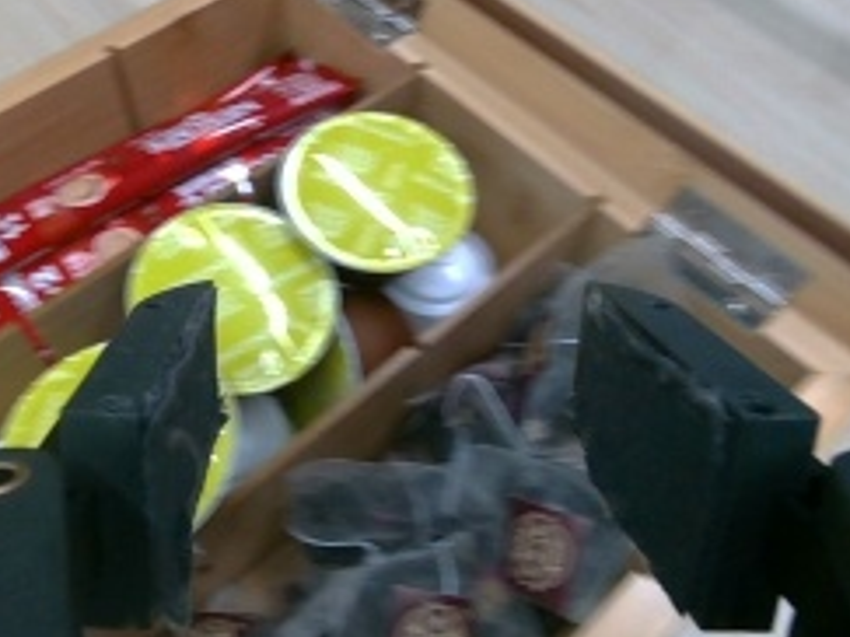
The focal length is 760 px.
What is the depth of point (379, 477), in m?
0.182
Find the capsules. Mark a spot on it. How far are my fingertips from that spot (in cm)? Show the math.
Where the fingertips would meet: at (391, 330), depth ≈ 11.2 cm
Capsules: at (379, 190), depth ≈ 20.9 cm
Ahead = object depth − fingertip depth = 20.9 − 11.2 = 9.7 cm
Right of the fingertips ≈ 0.4 cm
Down from the fingertips ≈ -3.3 cm
Straight-line distance = √(ahead² + right² + down²) = √(9.7² + 0.4² + (-3.3)²) = 10.3 cm
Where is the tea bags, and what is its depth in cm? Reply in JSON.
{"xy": [449, 568], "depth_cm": 16.2}
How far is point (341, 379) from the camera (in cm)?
19.8
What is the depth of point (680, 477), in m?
0.072
